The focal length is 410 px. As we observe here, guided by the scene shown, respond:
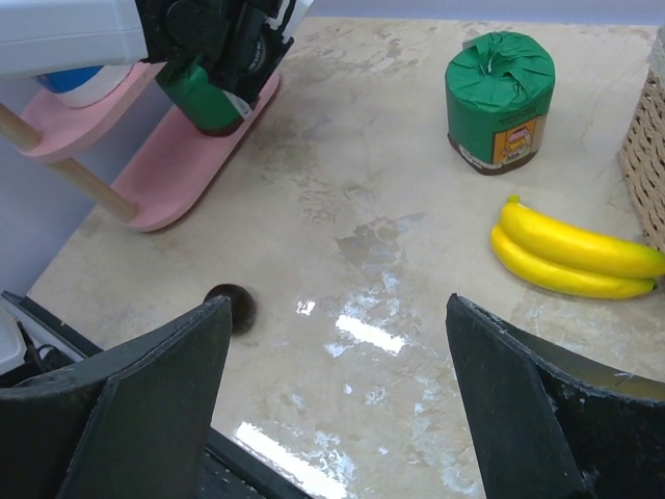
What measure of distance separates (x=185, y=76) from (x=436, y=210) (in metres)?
0.395

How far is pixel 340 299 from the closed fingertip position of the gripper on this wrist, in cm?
34.5

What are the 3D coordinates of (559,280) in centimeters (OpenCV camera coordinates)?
(21.3, 2.4, 39.5)

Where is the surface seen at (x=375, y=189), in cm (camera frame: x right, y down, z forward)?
(4.7, -8.9, 55.1)

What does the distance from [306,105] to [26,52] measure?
0.427 m

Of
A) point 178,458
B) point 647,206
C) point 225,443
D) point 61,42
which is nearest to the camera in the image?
point 178,458

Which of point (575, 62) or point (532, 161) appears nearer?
point (532, 161)

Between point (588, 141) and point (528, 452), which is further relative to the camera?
point (588, 141)

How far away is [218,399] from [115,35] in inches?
15.01

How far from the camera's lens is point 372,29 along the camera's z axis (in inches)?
28.28

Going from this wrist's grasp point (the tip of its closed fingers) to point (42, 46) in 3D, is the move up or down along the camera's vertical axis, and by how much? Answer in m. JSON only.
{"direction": "up", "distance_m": 0.175}

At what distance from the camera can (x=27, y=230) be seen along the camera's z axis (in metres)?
0.684

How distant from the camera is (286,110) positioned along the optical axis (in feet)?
2.251

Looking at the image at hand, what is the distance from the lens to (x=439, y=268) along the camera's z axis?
0.472 meters

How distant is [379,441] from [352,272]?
0.193 m

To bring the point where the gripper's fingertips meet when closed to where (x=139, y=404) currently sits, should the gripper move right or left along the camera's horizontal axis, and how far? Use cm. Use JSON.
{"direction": "left", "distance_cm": 4.0}

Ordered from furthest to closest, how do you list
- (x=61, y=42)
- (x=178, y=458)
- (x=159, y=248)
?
(x=159, y=248)
(x=61, y=42)
(x=178, y=458)

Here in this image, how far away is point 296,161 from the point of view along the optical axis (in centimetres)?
62.2

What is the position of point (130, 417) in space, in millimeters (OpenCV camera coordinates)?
(-41, 32, 79)

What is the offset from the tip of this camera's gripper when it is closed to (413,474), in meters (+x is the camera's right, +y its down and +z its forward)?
(0.070, 0.189, 0.234)

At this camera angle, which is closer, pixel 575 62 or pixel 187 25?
pixel 187 25

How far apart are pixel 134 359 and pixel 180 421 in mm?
25

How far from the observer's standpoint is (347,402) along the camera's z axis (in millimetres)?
433

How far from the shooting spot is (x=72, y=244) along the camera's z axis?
70.0 cm

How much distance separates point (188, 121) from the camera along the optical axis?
0.714 m

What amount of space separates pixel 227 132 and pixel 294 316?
0.343 metres

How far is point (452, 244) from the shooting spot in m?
0.480
